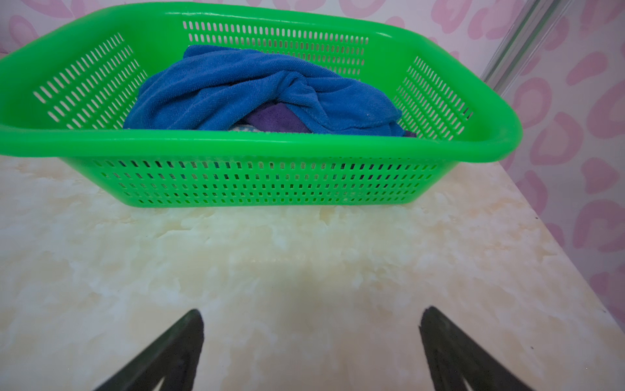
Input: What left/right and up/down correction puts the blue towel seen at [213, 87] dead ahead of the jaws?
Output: left by 8.3 cm, up by 8.1 cm
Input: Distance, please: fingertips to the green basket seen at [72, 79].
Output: 25.7 cm
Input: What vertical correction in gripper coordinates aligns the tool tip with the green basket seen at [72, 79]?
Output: up by 8.7 cm
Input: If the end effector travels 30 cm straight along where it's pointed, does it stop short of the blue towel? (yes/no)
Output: no
